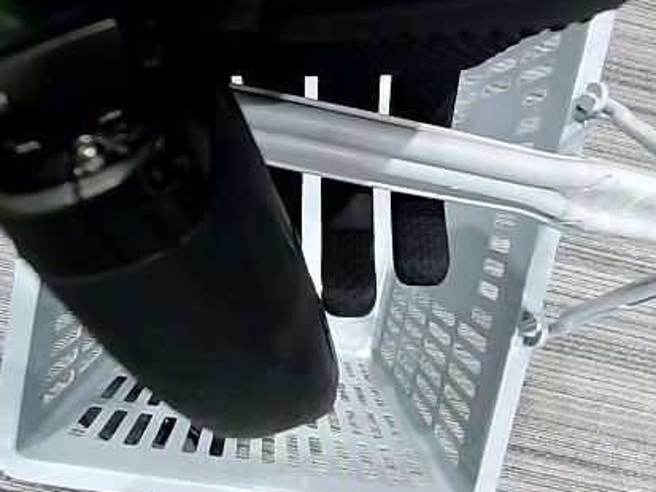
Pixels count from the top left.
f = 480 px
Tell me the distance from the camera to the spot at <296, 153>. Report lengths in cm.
The range from the camera to the spot at <296, 153> is 9.7 centimeters.
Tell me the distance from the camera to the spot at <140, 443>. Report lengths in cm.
The range from the camera to the spot at <140, 443> is 27.2 centimeters.
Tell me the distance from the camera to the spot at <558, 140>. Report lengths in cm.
The range from the camera to the spot at <558, 140> is 23.4 centimeters.
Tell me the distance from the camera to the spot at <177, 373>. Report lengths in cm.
The range from the camera to the spot at <177, 373> is 7.8 centimeters.
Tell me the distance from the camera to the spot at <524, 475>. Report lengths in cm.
The range from the camera to the spot at <524, 475> is 60.1 centimeters.
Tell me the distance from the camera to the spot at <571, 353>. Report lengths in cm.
The range from the camera to the spot at <571, 353> is 63.2 centimeters.
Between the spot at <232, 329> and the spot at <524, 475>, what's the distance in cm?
The estimated distance from the spot at <524, 475> to the spot at <232, 329> is 64.1 centimeters.
